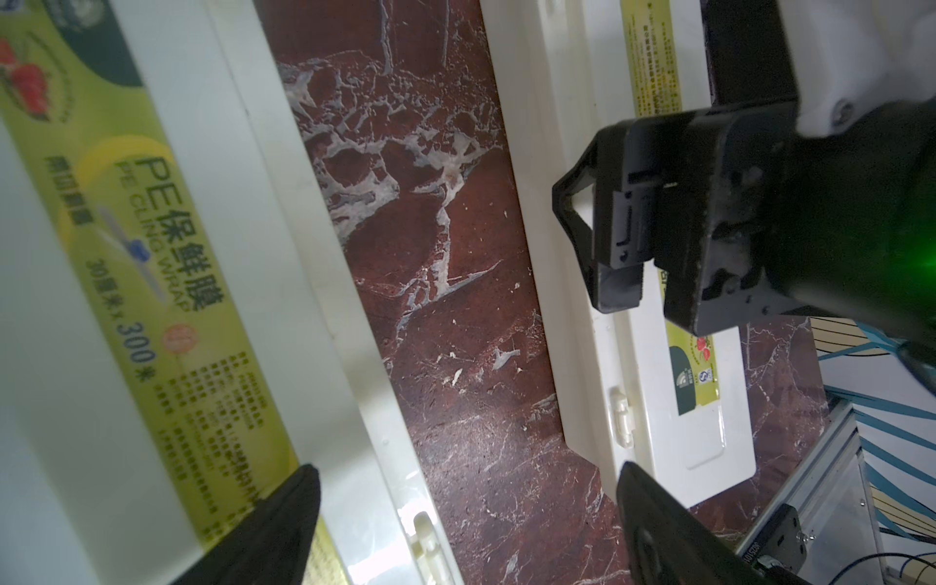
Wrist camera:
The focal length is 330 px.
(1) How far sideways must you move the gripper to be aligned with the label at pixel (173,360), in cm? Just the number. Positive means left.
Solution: 8.3
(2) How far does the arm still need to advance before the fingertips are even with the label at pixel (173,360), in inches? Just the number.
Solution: 0.5
